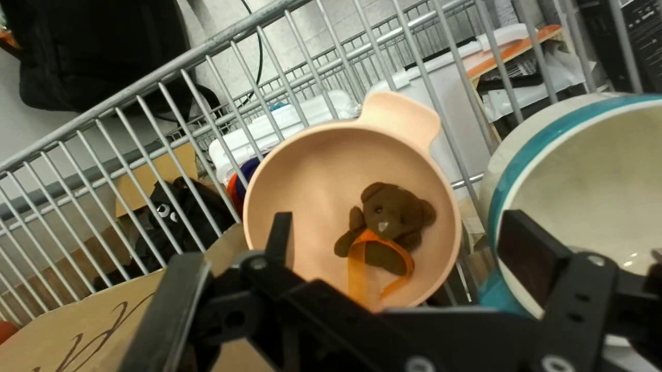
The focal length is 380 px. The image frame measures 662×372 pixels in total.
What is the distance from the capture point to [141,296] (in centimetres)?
25.9

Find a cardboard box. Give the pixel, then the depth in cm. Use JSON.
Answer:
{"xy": [103, 325], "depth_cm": 24.6}

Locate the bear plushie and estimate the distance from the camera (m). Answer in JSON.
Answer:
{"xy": [396, 215], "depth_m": 0.219}

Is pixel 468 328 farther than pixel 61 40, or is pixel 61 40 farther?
pixel 61 40

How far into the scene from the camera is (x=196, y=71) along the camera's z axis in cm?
98.5

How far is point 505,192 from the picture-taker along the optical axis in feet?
0.613

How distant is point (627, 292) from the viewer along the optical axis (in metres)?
0.111

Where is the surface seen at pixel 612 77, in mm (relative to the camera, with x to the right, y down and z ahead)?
(506, -195, 682)

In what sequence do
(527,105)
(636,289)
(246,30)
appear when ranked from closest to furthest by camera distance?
(636,289), (246,30), (527,105)

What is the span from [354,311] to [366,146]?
5.45 inches

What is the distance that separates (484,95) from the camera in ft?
1.862

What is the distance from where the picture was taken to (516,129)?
21.2cm

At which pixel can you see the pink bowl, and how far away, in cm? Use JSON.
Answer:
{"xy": [311, 170], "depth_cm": 23.0}

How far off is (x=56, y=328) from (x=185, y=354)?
0.274m

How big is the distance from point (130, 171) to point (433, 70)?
478mm

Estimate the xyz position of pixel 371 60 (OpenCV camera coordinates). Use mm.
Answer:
(86, -265, 801)

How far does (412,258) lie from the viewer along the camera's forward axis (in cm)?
22.3

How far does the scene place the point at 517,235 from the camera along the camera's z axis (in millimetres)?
146

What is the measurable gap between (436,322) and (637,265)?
0.194 metres

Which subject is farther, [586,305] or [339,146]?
[339,146]
